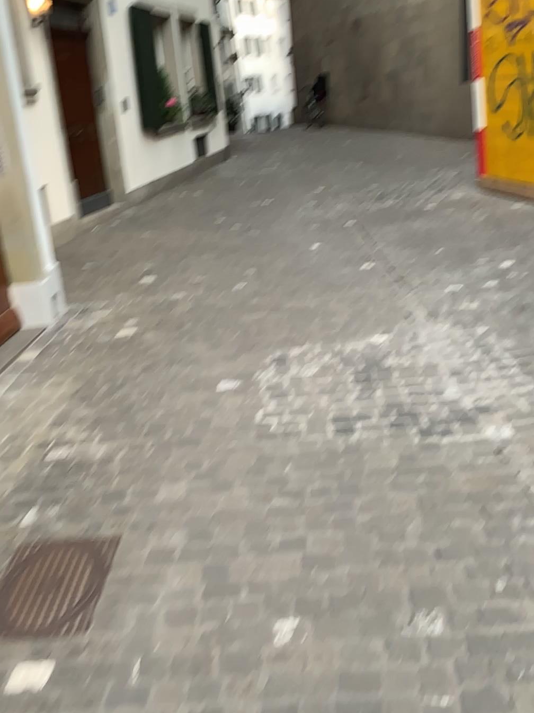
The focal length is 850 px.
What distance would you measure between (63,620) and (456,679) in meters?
1.13

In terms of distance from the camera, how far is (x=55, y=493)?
3.28 metres

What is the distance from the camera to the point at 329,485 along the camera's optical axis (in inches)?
124

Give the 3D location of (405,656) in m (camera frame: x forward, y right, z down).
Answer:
(2.24, 0.36, 0.77)

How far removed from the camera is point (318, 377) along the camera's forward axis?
4.23m

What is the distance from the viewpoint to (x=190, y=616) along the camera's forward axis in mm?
2485

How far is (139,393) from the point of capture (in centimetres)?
420

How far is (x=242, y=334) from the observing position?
4970 millimetres

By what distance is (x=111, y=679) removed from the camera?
88.9 inches

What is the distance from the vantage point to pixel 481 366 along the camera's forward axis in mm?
4211

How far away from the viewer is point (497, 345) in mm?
4456

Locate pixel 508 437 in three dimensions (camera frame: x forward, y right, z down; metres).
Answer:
(3.41, 0.96, 0.32)

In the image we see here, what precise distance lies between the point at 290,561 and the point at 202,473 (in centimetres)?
73

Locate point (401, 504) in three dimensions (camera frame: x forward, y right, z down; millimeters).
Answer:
(2969, 464, 511)
